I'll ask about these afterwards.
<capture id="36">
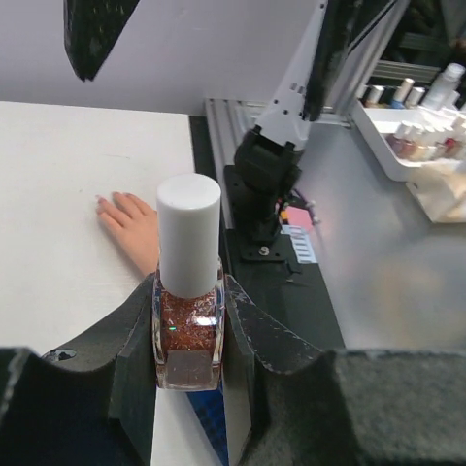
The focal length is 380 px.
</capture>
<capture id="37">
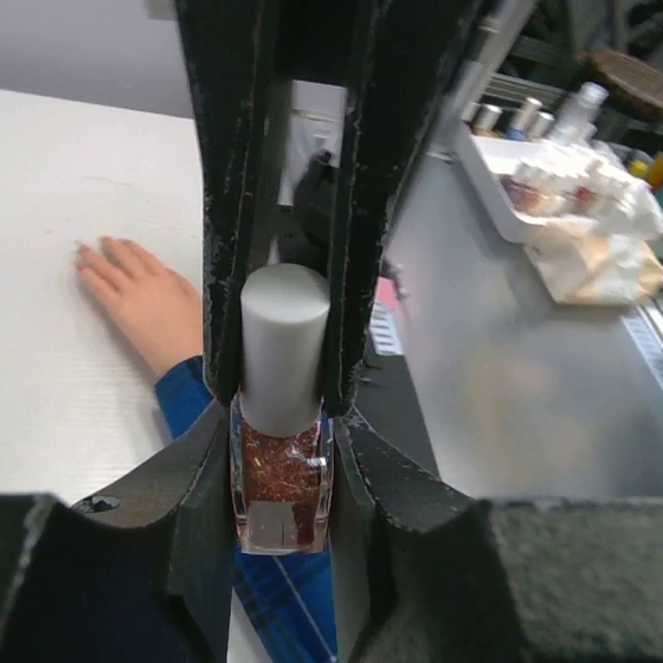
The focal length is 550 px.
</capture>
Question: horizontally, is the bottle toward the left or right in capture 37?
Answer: right

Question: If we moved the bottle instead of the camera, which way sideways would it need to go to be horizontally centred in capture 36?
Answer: left

